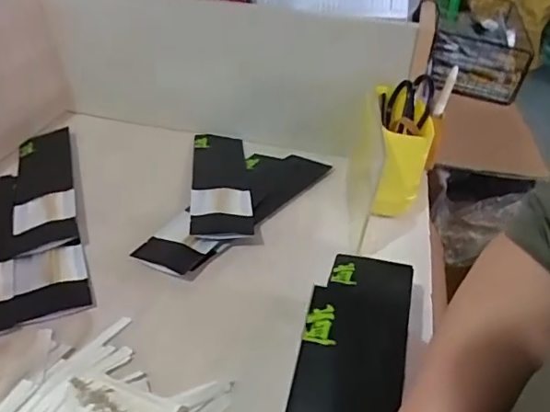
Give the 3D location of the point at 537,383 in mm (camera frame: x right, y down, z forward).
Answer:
(137, 93, 273)

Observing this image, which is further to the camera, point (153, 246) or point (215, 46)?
point (215, 46)

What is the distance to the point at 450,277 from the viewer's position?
1.11m

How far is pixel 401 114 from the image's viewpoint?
65.1 cm

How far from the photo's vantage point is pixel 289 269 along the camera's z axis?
1.902 feet

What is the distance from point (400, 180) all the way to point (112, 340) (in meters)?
0.35

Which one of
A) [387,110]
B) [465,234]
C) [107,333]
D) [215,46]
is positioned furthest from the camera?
[465,234]

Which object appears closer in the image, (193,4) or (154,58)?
(193,4)

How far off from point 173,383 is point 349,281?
18.3 cm

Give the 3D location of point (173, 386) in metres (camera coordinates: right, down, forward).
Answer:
(-0.089, 0.160, 0.461)

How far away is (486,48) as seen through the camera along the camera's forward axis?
2.513ft

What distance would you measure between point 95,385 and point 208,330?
0.12 meters

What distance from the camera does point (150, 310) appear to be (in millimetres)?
525

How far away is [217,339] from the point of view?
1.673 ft

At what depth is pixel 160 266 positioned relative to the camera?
1.875 feet

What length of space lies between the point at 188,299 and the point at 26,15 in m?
0.57

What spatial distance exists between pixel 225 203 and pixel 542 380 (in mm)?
474

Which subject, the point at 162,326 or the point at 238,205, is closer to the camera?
the point at 162,326

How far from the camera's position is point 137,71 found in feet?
2.78

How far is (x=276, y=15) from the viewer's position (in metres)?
0.74

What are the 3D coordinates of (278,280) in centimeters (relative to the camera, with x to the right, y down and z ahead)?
(0.4, 8.1, 57.0)

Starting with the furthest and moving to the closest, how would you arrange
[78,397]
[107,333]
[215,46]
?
[215,46], [107,333], [78,397]

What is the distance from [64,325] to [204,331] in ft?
0.44
